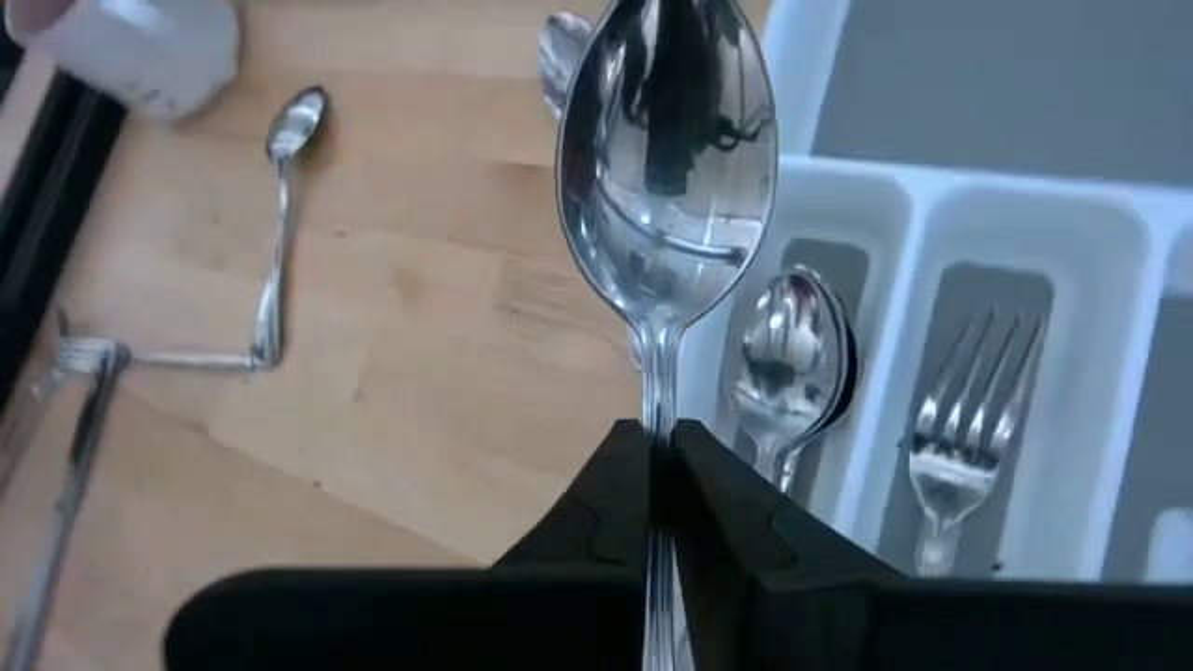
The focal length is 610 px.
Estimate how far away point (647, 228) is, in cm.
10.3
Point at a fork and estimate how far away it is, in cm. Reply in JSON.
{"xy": [955, 457], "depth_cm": 19.9}
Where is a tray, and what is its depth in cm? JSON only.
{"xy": [951, 226], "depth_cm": 19.3}
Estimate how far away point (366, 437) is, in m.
0.31
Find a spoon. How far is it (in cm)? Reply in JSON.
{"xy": [668, 142], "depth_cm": 10.1}
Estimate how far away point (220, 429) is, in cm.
34.9
